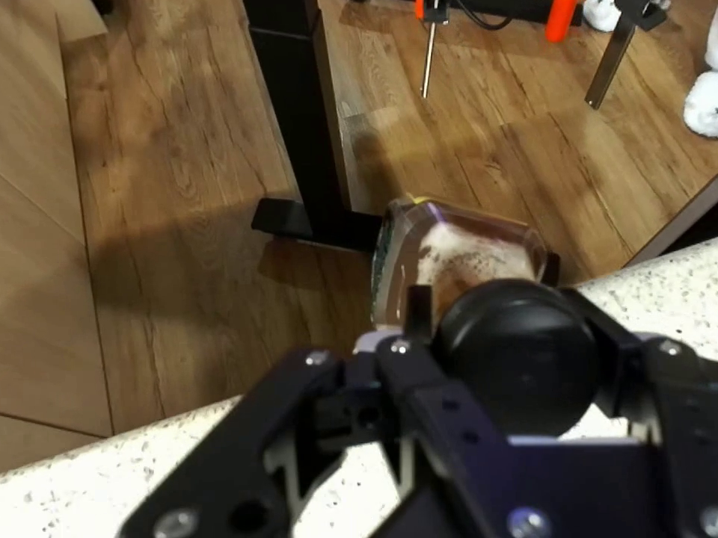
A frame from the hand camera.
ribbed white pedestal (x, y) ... can't see any ribbed white pedestal
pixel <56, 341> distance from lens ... 94.5 cm
